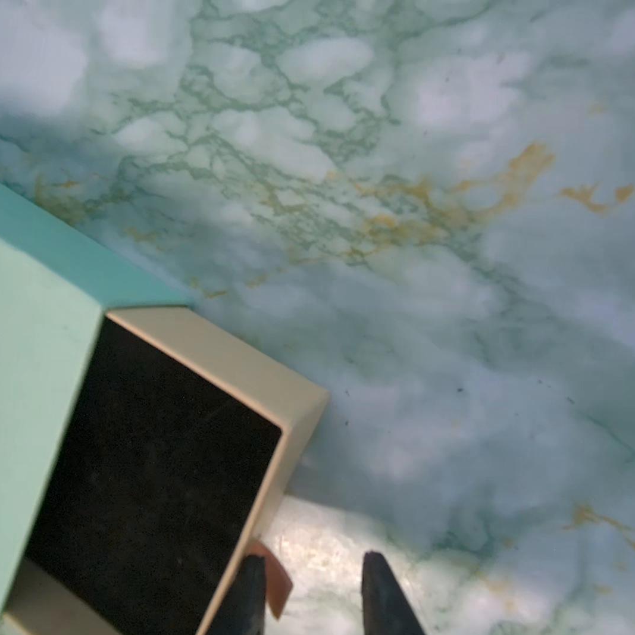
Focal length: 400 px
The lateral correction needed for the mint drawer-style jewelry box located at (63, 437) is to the left.
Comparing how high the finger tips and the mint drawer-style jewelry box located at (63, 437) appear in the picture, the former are lower.
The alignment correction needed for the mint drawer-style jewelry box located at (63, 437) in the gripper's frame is 5.8 cm to the left and 2.8 cm up.
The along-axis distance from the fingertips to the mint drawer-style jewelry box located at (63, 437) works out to 1.3 cm.
